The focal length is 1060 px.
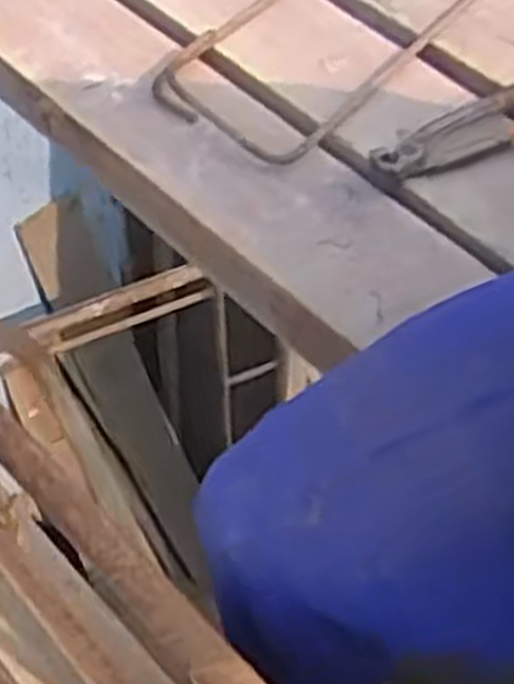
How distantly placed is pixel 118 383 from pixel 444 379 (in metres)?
2.459

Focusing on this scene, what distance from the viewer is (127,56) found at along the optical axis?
2.528ft

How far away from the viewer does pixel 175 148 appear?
716mm

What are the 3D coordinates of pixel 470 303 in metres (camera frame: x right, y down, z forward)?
(0.111, -0.021, 0.548)

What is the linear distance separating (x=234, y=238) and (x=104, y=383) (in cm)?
226.5

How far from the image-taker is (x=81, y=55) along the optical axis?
0.771 m

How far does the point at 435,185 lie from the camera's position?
69.0 centimetres

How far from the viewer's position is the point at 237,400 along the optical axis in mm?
2768

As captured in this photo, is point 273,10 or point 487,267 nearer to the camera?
point 487,267

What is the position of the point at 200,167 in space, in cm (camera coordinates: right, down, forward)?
(-3.8, -11.8, 70.4)

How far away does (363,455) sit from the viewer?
0.498m

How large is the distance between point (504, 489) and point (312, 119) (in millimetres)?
341

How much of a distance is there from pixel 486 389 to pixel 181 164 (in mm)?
302

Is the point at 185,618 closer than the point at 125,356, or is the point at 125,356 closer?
the point at 185,618

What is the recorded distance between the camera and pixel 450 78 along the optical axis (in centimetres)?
75.4

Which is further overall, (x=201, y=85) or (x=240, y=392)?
(x=240, y=392)

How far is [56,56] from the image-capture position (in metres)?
0.767

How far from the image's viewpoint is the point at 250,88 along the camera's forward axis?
2.472 ft

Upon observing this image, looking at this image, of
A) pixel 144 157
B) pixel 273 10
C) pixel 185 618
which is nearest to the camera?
pixel 185 618

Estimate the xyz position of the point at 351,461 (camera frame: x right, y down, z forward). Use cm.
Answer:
(4.4, 5.5, 50.1)

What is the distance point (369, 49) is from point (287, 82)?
7.2cm

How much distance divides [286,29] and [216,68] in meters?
0.063

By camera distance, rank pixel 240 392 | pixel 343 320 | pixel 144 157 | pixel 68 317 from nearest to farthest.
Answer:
pixel 343 320
pixel 144 157
pixel 68 317
pixel 240 392
